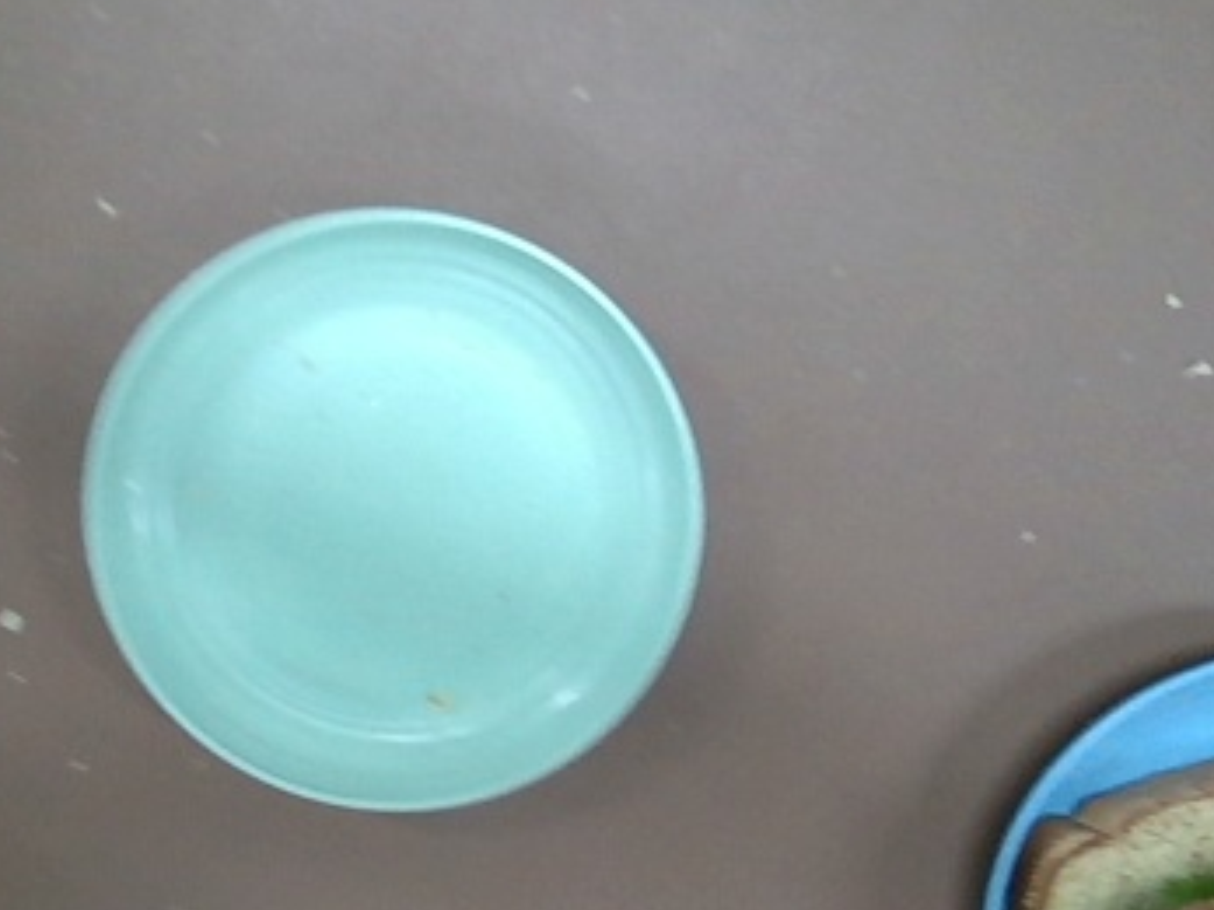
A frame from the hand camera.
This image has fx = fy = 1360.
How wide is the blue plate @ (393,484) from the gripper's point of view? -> 20.0 cm
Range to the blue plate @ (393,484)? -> 45.6 cm
